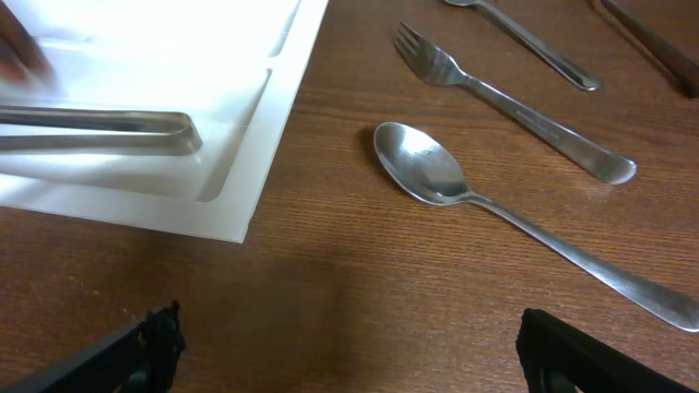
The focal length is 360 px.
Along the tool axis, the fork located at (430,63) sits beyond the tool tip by eight inches.
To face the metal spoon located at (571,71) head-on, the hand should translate seven inches to the right and two inches up.
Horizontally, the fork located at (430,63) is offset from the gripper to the right.
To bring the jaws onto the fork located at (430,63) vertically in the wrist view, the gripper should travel two inches up.
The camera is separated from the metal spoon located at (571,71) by eleven inches.
